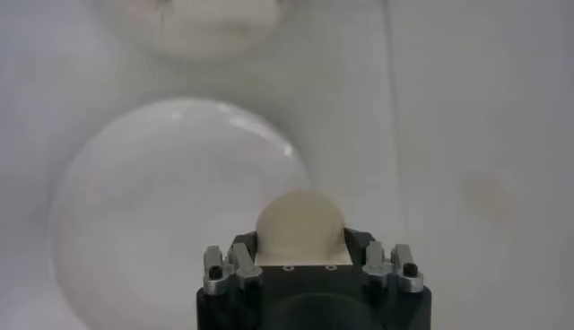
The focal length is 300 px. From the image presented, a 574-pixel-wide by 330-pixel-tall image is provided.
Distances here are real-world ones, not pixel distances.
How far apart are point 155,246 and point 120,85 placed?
0.20 metres

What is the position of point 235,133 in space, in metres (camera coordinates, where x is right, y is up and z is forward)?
(-0.071, 0.049, 0.389)

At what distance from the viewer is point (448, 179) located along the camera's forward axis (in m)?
0.53

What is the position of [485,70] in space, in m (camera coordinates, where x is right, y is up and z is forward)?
(0.394, 0.201, 0.587)

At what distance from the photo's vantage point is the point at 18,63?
12.61 inches

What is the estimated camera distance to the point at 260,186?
40.5 cm

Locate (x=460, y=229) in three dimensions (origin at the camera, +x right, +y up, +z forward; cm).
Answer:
(31.4, -10.7, 53.8)

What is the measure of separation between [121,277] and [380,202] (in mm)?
377

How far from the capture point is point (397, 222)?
0.49 metres

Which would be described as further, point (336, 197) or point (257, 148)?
point (336, 197)

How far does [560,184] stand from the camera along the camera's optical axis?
2.141 feet

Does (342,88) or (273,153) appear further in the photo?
(342,88)

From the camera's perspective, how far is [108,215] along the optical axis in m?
0.34

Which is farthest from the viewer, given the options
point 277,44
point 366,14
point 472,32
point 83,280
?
point 472,32

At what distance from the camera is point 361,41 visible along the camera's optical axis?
1.587 feet

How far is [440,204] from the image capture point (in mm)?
524

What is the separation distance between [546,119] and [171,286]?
81.1cm

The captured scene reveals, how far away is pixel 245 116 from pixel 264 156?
0.193 ft

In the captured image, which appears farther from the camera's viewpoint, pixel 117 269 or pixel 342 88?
pixel 342 88

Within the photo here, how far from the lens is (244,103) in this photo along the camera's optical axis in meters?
0.41

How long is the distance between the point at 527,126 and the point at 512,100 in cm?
6.9

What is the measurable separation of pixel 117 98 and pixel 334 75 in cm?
30.4

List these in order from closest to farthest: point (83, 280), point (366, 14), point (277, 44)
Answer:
point (83, 280) < point (277, 44) < point (366, 14)
